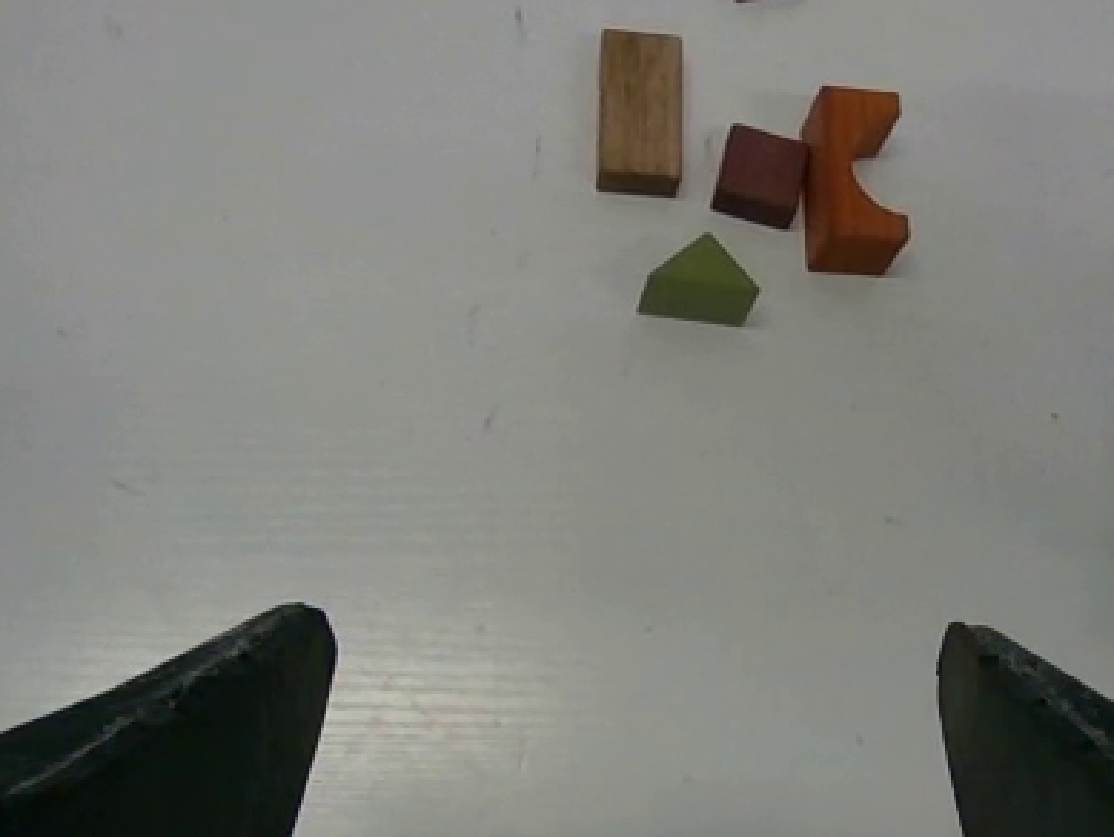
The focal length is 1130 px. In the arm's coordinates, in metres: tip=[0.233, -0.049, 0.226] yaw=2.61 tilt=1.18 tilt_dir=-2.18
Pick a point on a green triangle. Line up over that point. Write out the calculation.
Green triangle: at (703, 288)
Where the gripper would land: (535, 761)
Gap right in the image ≈ 0.048 m
Gap up in the image ≈ 0.153 m
Image right, in the arm's axes = (cos(yaw), sin(yaw)) = (cos(2.61), sin(2.61)) = (-0.862, 0.507)
Image up, in the arm's axes = (-sin(yaw), cos(yaw)) = (-0.507, -0.862)
Move = gap right · image right + gap up · image up = 0.048 · (-0.862, 0.507) + 0.153 · (-0.507, -0.862) = (-0.119, -0.108) m
Target = tip + move = (0.233, -0.049) + (-0.119, -0.108) = (0.114, -0.157) m
Distance to move = √((-0.119)² + (-0.108)²) = 0.161 m
Lined up before the move (within 0.02 m)? 0.161 ≥ 0.02, so no
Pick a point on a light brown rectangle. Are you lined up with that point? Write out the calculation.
Light brown rectangle: at (645, 67)
Where the gripper would land: (535, 761)
Gap right in the image ≈ 0.028 m
Gap up in the image ≈ 0.244 m
Image right, in the arm's axes = (cos(yaw), sin(yaw)) = (cos(2.61), sin(2.61)) = (-0.862, 0.507)
Image up, in the arm's axes = (-sin(yaw), cos(yaw)) = (-0.507, -0.862)
Move = gap right · image right + gap up · image up = 0.028 · (-0.862, 0.507) + 0.244 · (-0.507, -0.862) = (-0.148, -0.196) m
Target = tip + move = (0.233, -0.049) + (-0.148, -0.196) = (0.085, -0.245) m
Distance to move = √((-0.148)² + (-0.196)²) = 0.246 m
Lined up (within 0.02 m)? 0.246 ≥ 0.02, so no
